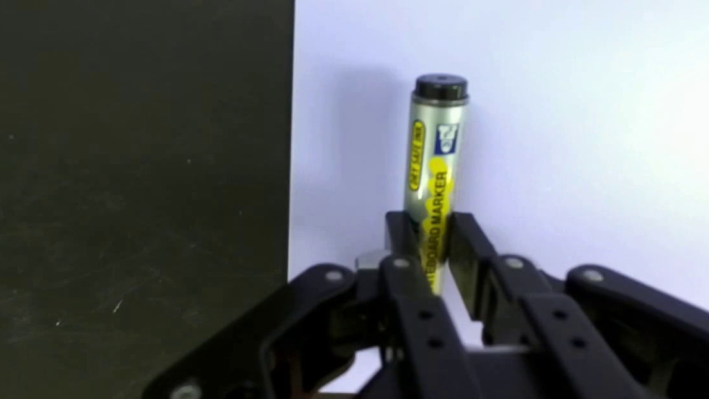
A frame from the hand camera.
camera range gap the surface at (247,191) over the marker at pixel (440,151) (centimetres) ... 4
